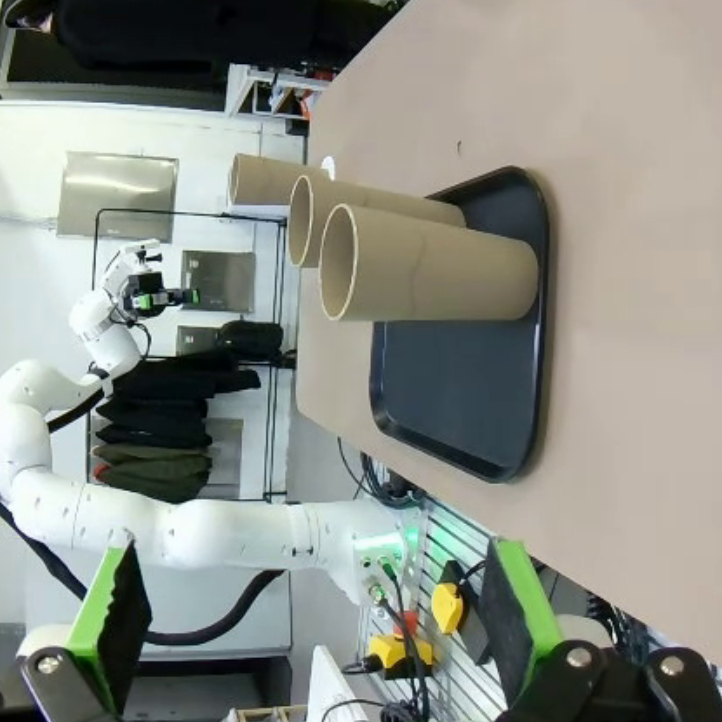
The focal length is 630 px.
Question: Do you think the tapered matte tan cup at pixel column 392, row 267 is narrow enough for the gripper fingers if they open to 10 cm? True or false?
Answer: True.

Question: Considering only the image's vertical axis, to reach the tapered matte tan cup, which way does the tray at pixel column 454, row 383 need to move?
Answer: up

